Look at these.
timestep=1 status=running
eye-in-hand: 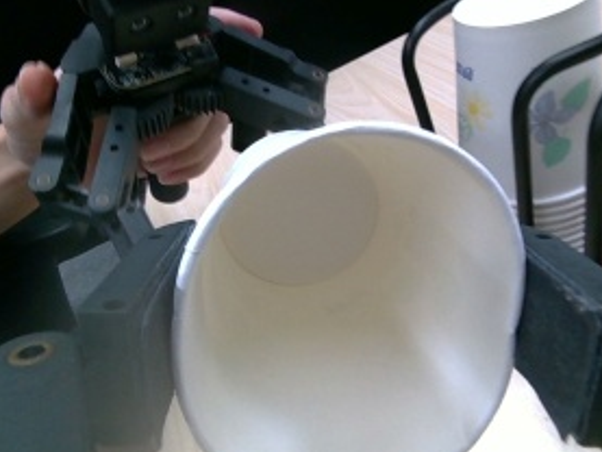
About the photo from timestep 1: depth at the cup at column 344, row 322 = 12.8 centimeters.
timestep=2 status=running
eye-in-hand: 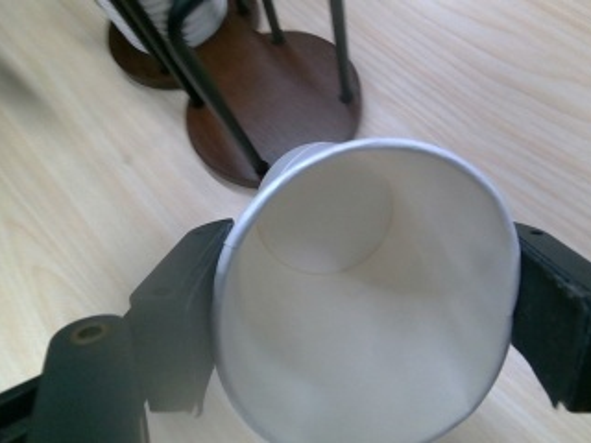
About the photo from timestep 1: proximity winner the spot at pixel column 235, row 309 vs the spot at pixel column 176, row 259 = The spot at pixel column 176, row 259.
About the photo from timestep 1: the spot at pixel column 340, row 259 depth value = 14.8 centimeters.
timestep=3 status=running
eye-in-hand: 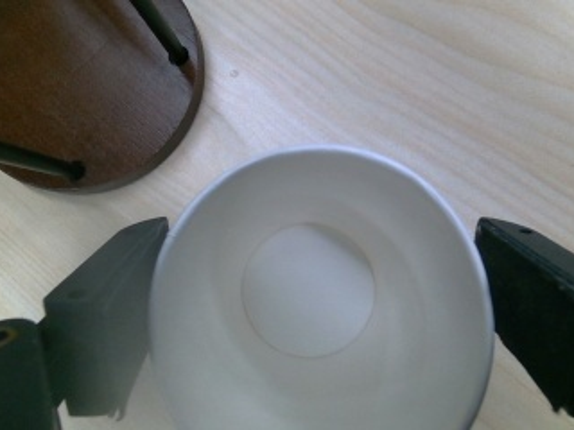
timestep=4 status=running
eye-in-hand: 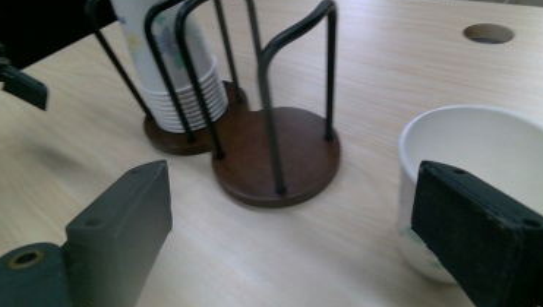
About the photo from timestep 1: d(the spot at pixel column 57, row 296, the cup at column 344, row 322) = 37.9 centimeters.
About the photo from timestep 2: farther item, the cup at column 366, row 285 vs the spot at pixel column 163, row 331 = The cup at column 366, row 285.
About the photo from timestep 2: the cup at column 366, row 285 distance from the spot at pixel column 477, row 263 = 5.5 centimeters.
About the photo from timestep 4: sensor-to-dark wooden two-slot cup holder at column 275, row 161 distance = 20.4 centimeters.
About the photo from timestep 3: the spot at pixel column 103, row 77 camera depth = 16.2 centimeters.
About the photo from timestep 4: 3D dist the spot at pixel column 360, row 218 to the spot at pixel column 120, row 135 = 24.8 centimeters.
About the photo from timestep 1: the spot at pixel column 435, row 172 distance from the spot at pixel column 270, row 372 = 5.5 centimeters.
